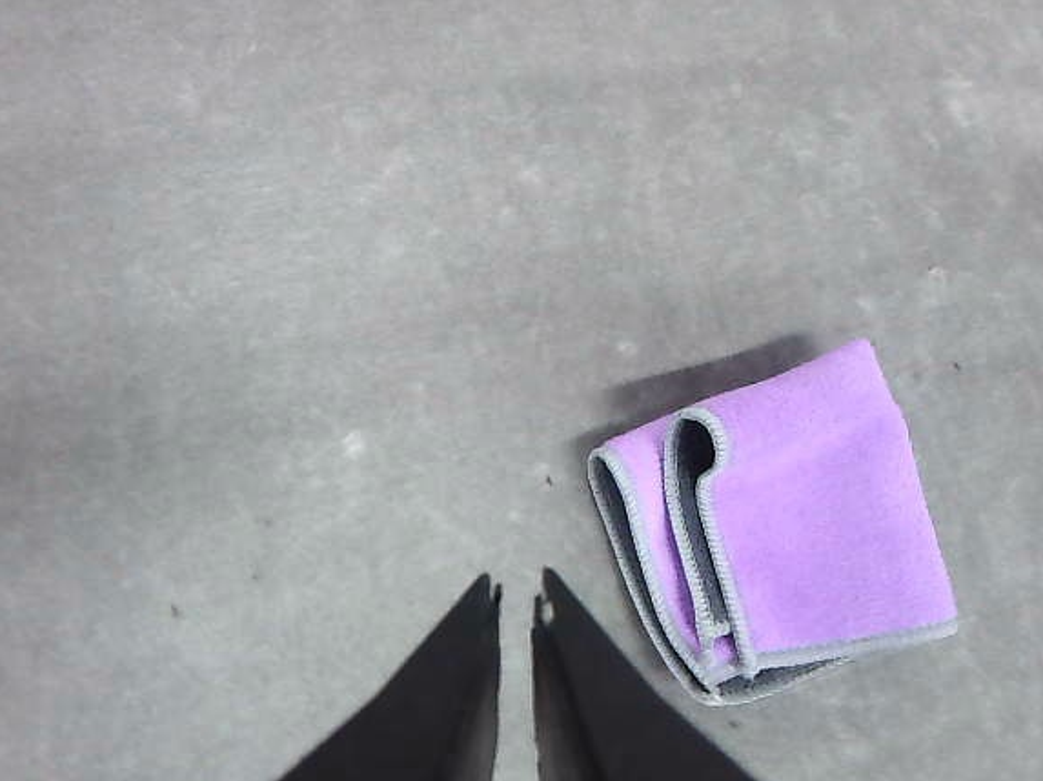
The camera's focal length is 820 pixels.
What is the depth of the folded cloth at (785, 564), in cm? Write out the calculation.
Real span ≈ 11.9 cm
Opposite edges: (725, 391), (821, 665)
Span in the image = √((821 − 725)² + (665 − 391)²) = 290 px
Depth = focal length × real span ÷ span in the image = 820 × 11.9 ÷ 290 = 33.6 cm
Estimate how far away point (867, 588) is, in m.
0.358
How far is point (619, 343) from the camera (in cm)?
36.7
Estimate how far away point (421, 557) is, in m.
0.323
